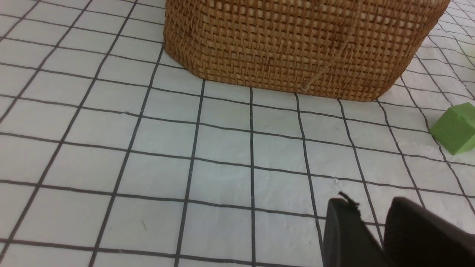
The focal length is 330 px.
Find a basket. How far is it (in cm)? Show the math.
Position in the image: (297, 44)
Edge pixels: (164, 50), (417, 50)
Size in pixels = 417 - 164 = 253 px
Physical size: about 25.4 cm
Distance from the camera = focal length * physical size / size in pixels = 330 * 25.4 / 253 = 33.1 cm
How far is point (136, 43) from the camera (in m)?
0.355
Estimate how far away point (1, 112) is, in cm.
25.4
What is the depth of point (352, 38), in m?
0.307
